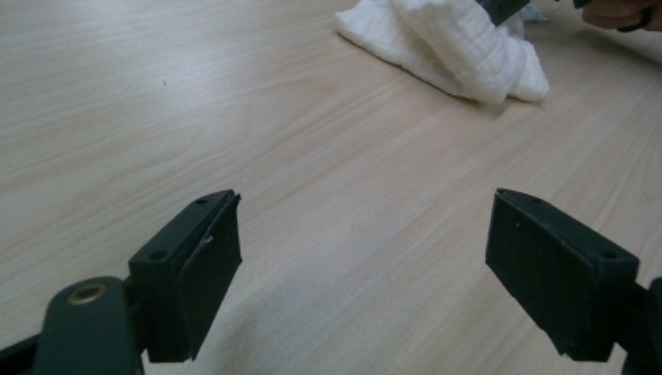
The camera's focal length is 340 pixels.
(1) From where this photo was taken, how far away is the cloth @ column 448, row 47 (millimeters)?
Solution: I'd estimate 213 millimeters.
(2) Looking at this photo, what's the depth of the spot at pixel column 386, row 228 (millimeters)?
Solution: Around 158 millimeters.
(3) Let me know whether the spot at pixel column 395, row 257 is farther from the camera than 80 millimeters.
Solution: Yes.
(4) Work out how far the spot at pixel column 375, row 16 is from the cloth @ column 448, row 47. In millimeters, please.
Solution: I get 67 millimeters.
